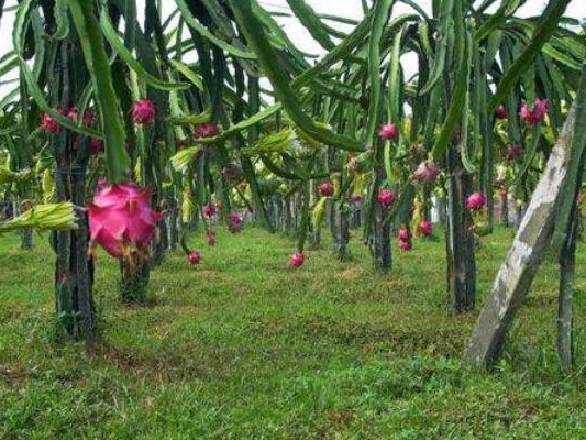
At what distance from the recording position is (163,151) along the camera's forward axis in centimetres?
331

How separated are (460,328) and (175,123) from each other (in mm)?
3117

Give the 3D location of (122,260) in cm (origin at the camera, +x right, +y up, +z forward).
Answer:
(-19, -5, 93)

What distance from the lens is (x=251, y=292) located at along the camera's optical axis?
728 centimetres

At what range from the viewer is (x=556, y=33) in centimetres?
389

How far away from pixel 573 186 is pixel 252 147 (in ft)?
3.58

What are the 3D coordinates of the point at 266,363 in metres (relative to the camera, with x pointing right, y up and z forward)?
(-0.14, -0.74, 4.24)

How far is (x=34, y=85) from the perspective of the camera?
223cm

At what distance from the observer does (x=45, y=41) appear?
349 cm

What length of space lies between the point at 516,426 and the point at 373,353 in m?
1.46

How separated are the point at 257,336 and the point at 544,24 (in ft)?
10.8

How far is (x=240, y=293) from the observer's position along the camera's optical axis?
7.18 metres

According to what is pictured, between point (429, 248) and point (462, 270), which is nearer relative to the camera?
point (462, 270)

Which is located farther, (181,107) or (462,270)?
(462,270)

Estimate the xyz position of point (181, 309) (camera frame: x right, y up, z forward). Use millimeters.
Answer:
(-836, -674, 6177)

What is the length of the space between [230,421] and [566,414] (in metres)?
1.30

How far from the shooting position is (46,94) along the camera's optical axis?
4.01m

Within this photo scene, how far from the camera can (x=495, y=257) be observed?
34.1ft

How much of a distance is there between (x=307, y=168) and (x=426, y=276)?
14.5 feet

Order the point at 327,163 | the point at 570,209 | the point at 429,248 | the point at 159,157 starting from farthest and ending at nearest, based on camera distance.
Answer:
1. the point at 429,248
2. the point at 327,163
3. the point at 159,157
4. the point at 570,209

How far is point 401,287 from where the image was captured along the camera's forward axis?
7167mm

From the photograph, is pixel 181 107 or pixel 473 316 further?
pixel 473 316

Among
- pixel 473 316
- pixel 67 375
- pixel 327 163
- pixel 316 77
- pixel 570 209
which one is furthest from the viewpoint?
pixel 473 316
